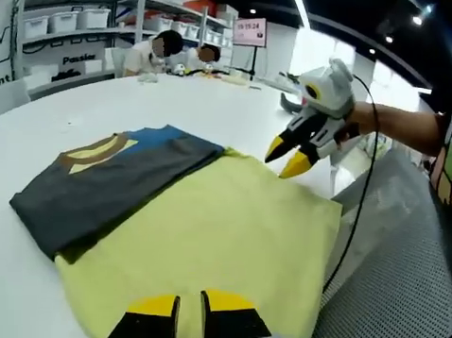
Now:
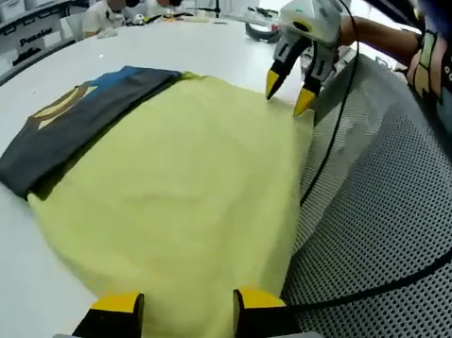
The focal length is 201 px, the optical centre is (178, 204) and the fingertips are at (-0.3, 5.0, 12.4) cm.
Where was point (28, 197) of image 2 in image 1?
[56, 259]
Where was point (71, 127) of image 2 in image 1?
[107, 187]
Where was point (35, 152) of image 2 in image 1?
[65, 204]
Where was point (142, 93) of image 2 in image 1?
[186, 166]
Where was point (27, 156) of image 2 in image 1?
[56, 205]
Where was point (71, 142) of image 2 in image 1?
[107, 206]
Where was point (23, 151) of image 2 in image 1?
[51, 196]
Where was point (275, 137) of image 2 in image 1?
[308, 234]
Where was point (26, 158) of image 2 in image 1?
[55, 207]
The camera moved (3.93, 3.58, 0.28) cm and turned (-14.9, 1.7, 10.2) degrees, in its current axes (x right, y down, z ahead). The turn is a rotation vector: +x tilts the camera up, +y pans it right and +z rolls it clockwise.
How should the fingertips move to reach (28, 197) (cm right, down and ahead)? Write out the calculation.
In image 1: (56, 259)
Lens distortion: too large to triangulate
Estimated depth ≈ 16.3 cm
Right of the camera ≈ -15.2 cm
Down from the camera ≈ -0.7 cm
Offset = (right, down, depth) - fingertips = (-15.2, -0.7, 16.3) - (-0.3, 5.0, 12.4) = (-14.9, -5.7, 3.9) cm
Would closing now pinch that exact spot? no
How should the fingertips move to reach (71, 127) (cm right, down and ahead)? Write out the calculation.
In image 1: (107, 187)
Lens distortion: too large to triangulate
Estimated depth ≈ 23.3 cm
Right of the camera ≈ -14.7 cm
Down from the camera ≈ -10.5 cm
Offset = (right, down, depth) - fingertips = (-14.7, -10.5, 23.3) - (-0.3, 5.0, 12.4) = (-14.4, -15.5, 10.9) cm
Would closing now pinch that exact spot? no
